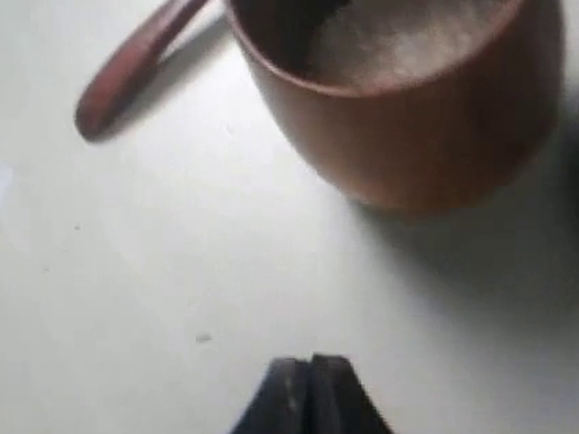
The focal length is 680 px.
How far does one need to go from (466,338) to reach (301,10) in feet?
0.32

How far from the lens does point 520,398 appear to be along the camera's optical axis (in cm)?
17.3

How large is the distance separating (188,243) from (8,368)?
0.236 feet

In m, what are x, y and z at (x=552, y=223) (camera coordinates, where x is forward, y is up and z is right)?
(0.183, -0.002, 0.072)

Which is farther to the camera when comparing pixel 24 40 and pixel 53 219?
pixel 24 40

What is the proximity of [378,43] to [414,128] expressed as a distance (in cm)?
5.5

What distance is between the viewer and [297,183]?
212 millimetres

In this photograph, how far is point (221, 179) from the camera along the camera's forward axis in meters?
0.22

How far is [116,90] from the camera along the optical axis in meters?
0.24

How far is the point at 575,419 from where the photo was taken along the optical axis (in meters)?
0.17

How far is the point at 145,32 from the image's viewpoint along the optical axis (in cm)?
23.7

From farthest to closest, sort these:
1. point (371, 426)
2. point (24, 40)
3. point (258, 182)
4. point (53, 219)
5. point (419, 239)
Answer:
point (24, 40) > point (53, 219) > point (258, 182) > point (419, 239) > point (371, 426)

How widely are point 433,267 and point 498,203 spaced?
0.085 feet

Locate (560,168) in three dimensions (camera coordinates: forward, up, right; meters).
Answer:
(0.187, 0.013, 0.075)

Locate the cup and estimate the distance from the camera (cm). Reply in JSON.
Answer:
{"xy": [415, 99], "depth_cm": 12.6}

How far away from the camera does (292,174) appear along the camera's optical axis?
8.40 inches

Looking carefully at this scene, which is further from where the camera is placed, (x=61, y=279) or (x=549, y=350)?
(x=61, y=279)

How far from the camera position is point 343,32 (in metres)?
0.19
